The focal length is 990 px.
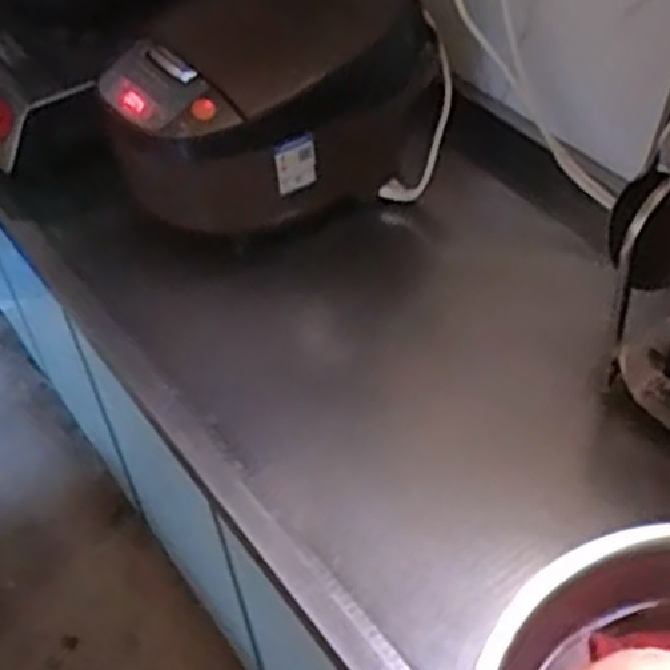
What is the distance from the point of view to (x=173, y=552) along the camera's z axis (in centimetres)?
178.2

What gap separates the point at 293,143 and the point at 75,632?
110.2cm

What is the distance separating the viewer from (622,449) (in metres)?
0.943

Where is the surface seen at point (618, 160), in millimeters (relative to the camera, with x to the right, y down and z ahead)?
(321, -197, 1110)

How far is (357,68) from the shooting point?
1.049 m

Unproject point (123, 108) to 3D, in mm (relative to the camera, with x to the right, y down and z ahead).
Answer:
(-219, -234, 1026)

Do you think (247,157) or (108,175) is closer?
(247,157)

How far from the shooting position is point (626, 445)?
0.938 meters

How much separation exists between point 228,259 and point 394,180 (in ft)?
0.740

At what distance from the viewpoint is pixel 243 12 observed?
1060mm

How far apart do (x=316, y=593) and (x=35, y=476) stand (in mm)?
1353

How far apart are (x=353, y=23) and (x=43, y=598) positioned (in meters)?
1.230

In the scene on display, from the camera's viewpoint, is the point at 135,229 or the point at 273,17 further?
the point at 135,229

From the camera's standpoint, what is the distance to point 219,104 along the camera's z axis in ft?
3.291

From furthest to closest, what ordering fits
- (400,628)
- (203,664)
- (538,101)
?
(203,664)
(538,101)
(400,628)

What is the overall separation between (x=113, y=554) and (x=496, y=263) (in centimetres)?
103.7

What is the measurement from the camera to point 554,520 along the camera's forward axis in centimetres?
91.9

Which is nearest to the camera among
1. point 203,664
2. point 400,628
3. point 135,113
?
point 400,628

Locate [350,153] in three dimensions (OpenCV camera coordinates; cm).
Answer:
(1.8, -20.6, 112.2)

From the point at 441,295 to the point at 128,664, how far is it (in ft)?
3.117

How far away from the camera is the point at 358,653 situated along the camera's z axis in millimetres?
781

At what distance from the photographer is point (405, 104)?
44.59 inches

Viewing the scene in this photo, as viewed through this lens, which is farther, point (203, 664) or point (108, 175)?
point (203, 664)
